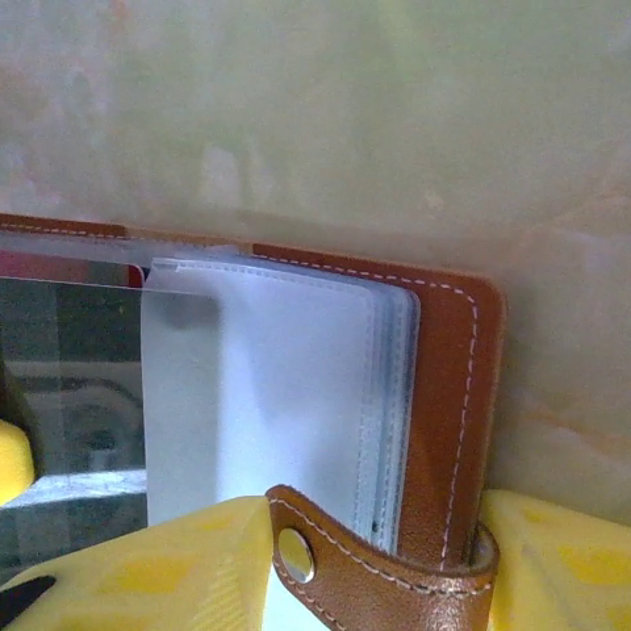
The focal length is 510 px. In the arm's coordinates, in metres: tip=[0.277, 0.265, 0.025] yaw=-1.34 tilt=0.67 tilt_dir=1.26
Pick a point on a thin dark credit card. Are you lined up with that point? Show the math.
Thin dark credit card: at (59, 395)
Where the gripper would land, going straight down: (374, 516)
Offset right in the image ≈ -0.070 m
Offset up in the image ≈ 0.018 m
Image right, in the arm's axes = (cos(yaw), sin(yaw)) = (cos(-1.34), sin(-1.34)) = (0.229, -0.973)
Image up, in the arm's axes = (-sin(yaw), cos(yaw)) = (0.973, 0.229)
Move = offset right × image right + offset up × image up = -0.070 × (0.229, -0.973) + 0.018 × (0.973, 0.229) = (0.001, 0.072) m
Goal = tip + move = (0.277, 0.265) + (0.001, 0.072) = (0.278, 0.337) m
Distance to move = √(0.001² + 0.072²) = 0.072 m
Lined up (within 0.02 m)? 0.072 ≥ 0.02, so no
